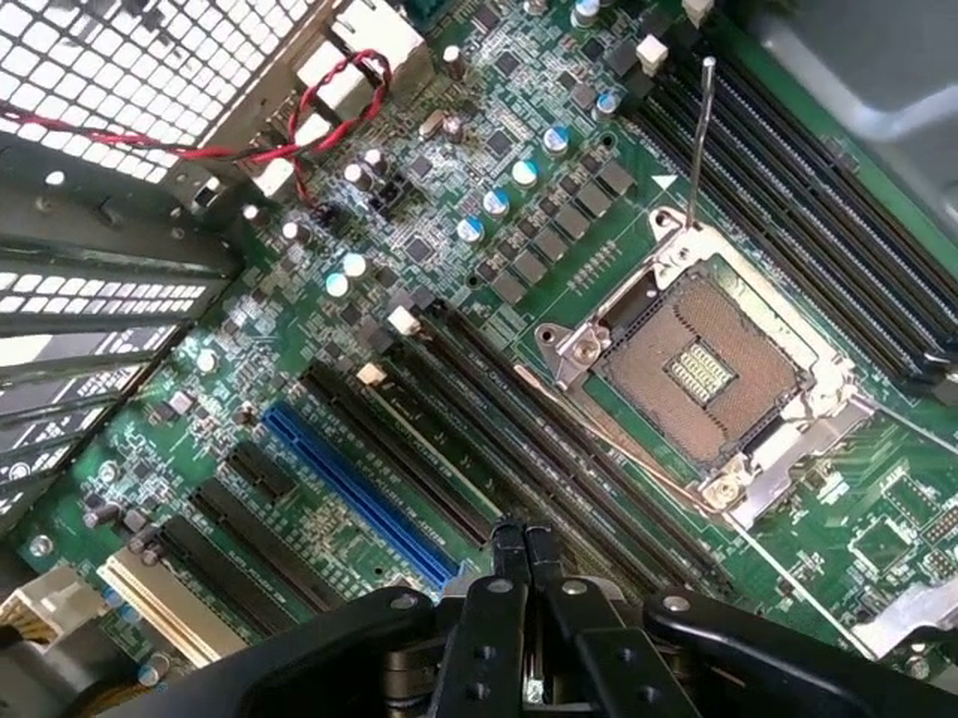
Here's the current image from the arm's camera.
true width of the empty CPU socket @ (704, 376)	6 centimetres
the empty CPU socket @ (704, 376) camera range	21 centimetres
